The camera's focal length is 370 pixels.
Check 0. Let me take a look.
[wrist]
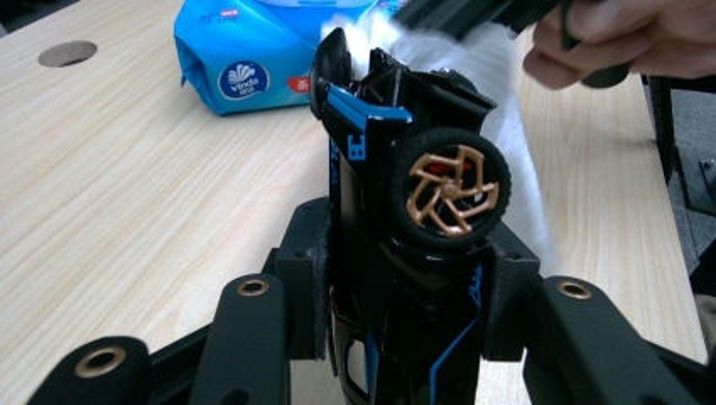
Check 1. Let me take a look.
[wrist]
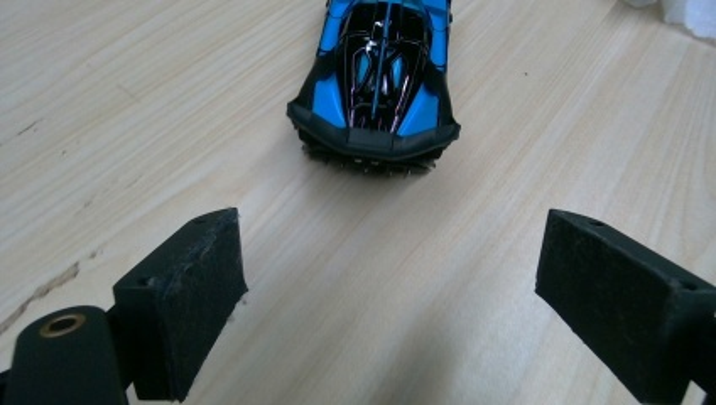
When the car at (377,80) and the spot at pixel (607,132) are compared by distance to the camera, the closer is the car at (377,80).
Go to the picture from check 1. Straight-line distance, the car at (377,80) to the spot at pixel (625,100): 143mm.
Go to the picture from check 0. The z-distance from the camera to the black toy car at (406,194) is 70mm.
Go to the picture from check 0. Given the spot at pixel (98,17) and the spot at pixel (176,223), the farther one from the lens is the spot at pixel (98,17).
